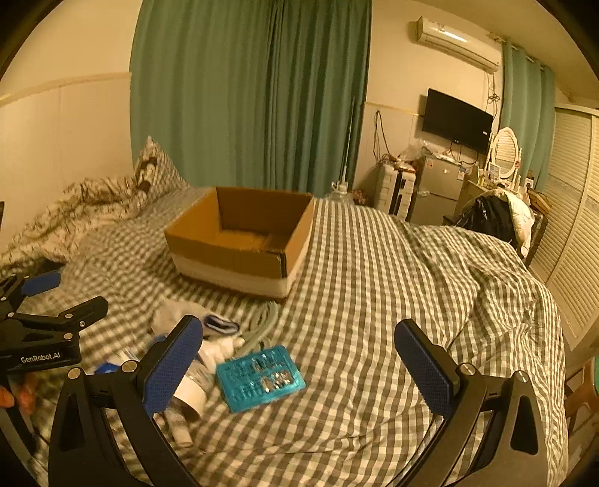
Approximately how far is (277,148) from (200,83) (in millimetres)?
1247

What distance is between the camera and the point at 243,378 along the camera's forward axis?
245mm

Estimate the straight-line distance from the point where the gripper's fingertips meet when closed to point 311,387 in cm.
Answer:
17.7

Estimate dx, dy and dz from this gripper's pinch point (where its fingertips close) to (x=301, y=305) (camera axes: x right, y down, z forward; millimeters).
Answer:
(2, 50, 235)

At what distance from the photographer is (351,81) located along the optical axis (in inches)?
67.05

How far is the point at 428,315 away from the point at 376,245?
0.700 feet

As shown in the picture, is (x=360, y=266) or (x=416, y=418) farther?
(x=360, y=266)

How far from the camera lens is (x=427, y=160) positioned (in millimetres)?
1513

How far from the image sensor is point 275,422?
0.205 m

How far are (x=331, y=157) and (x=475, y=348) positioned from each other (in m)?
2.160

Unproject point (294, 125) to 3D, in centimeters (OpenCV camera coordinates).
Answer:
(-4.7, -122.6, 200.9)

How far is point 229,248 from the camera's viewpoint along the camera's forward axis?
1.013 ft

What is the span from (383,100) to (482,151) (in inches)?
42.63

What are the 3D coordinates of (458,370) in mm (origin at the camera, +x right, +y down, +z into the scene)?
(57, 43, 61)

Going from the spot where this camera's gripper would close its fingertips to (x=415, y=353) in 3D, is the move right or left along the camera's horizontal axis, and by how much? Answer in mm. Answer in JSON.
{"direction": "right", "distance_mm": 47}

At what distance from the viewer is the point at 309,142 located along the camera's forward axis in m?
2.089

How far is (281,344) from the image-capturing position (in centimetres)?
30.3

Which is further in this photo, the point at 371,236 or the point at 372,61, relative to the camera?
the point at 372,61

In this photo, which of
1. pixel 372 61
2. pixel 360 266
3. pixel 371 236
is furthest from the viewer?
pixel 372 61

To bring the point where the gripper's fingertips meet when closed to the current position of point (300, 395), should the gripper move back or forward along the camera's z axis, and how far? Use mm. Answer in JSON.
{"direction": "forward", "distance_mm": 111}

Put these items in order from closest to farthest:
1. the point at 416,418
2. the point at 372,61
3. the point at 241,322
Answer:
1. the point at 416,418
2. the point at 241,322
3. the point at 372,61

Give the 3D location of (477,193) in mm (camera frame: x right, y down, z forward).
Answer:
(1565, -509, 1543)

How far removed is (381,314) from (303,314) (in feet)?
0.412

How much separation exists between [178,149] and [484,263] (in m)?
1.389

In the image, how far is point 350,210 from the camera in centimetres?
63.6

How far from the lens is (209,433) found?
18.6 centimetres

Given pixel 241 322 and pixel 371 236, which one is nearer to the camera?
pixel 241 322
